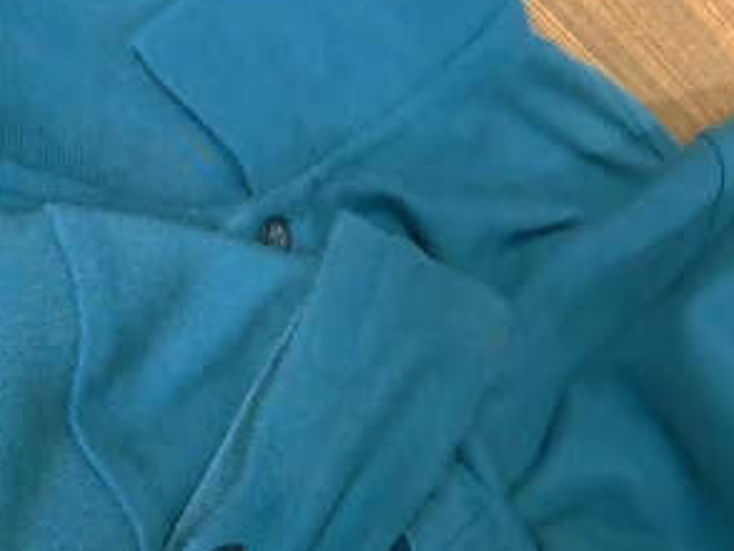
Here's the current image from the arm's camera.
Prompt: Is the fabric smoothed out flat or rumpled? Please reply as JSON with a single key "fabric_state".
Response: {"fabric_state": "rumpled"}

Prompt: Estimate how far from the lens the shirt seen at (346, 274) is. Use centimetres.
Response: Around 24.6 centimetres.

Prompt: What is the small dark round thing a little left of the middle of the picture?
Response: It is a button on the teal garment.

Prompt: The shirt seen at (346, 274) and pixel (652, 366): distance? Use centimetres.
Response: Around 12.7 centimetres.

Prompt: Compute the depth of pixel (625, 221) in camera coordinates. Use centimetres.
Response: Around 30.3 centimetres.

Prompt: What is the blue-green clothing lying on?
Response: It is lying on a light brown surface that looks like wood.

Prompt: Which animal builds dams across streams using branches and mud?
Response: Beavers build dams from branches and mud.

